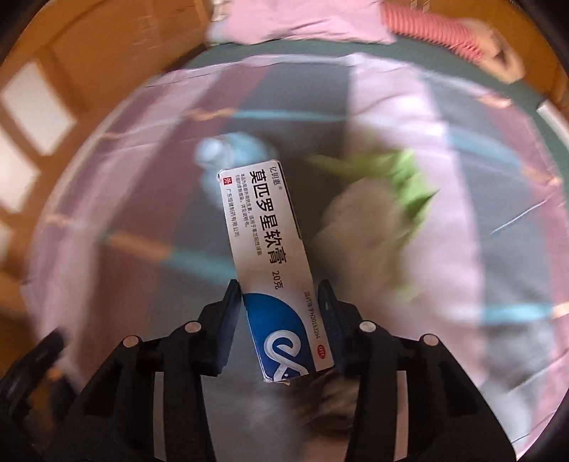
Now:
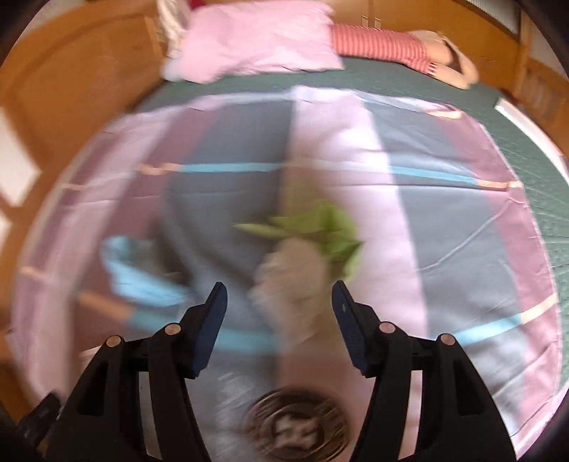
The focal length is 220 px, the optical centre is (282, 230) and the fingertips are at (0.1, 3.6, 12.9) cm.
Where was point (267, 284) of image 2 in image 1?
[337, 224]
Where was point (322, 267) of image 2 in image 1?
[395, 212]
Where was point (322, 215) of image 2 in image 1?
[394, 161]
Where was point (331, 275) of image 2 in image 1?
[403, 222]
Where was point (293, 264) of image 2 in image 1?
[366, 205]
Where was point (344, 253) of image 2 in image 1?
[417, 202]
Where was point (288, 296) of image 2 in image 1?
[361, 238]
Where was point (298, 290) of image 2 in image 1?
[371, 231]
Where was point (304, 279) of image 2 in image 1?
[378, 222]
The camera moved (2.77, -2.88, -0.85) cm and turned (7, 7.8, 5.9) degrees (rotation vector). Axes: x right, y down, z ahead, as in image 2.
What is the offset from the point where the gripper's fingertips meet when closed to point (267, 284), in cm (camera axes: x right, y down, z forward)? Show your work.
Same point in image 1: (337, 224)
Lens distortion: small
Corrected for the turn = (337, 224) rotated by (-7, -7.8, -5.9) degrees = (307, 247)
Parallax in x = 307 - 267 = 40 px
Pixels from centre = 307 - 282 = 25 px
Depth = (focal length * move right - pixels from centre * move ahead) / parallax = (220 * 2.77 - 25 * (-0.85)) / 40 = (609.4 - (-21.25)) / 40 = 630.65 / 40 = 15.8 cm
Right of the camera = (x - centre x) * depth / focal length = (267 - 282) * 15.8 / 220 = -1.1 cm
Down from the camera = (y - centre y) * depth / focal length = (284 - 230) * 15.8 / 220 = 3.9 cm
Offset = (right, down, depth) - fingertips = (-1.1, 3.9, 15.8) - (0.1, 3.6, 12.9) = (-1.2, 0.3, 2.9) cm
Is that point where the fingertips would close? no
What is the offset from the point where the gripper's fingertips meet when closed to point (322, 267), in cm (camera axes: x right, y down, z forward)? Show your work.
Same point in image 1: (395, 212)
Lens distortion: too large to triangulate
Depth by eye: about 15.2 cm
Right of the camera = (x - centre x) * depth / focal length = (322 - 282) * 15.2 / 220 = 2.8 cm
Down from the camera = (y - centre y) * depth / focal length = (267 - 230) * 15.2 / 220 = 2.6 cm
Offset = (right, down, depth) - fingertips = (2.8, 2.6, 15.2) - (0.1, 3.6, 12.9) = (2.7, -1.0, 2.3) cm
Is that point where the fingertips would close? no
